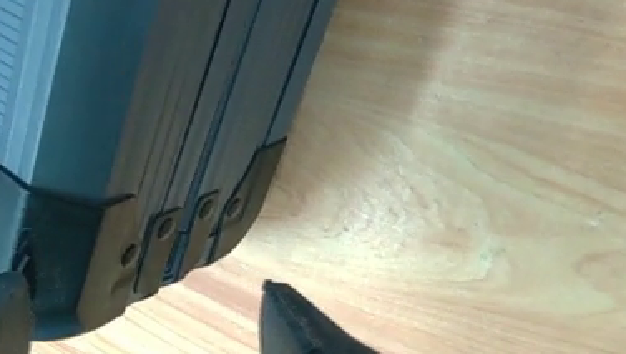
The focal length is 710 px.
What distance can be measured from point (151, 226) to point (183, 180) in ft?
0.044

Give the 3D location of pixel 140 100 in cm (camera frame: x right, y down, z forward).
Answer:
(-3.3, -1.5, 13.3)

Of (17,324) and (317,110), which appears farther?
(317,110)

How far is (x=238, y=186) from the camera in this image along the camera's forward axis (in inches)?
7.81

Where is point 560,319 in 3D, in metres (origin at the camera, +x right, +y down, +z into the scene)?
(0.064, 0.038, 0.202)

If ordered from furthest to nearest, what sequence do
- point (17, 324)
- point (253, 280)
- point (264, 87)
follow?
point (253, 280)
point (264, 87)
point (17, 324)

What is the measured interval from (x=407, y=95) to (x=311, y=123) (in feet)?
0.100

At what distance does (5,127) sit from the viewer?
0.440 ft

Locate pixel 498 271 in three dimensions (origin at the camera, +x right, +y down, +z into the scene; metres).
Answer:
(0.049, 0.026, 0.206)

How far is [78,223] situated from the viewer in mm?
138

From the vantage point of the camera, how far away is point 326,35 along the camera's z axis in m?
0.213

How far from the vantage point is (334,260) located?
22.6cm

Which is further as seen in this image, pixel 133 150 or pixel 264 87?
pixel 264 87

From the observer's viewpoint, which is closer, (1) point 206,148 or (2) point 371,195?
(1) point 206,148

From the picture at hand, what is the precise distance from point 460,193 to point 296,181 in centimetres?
4.9

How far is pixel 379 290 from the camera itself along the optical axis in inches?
8.76

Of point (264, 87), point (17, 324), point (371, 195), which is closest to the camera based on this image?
point (17, 324)

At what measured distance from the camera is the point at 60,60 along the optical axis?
0.126m

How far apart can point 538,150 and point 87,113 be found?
0.118 meters

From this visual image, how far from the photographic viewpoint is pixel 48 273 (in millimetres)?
142

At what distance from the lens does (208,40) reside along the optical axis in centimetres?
14.6

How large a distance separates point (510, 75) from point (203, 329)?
0.443 feet
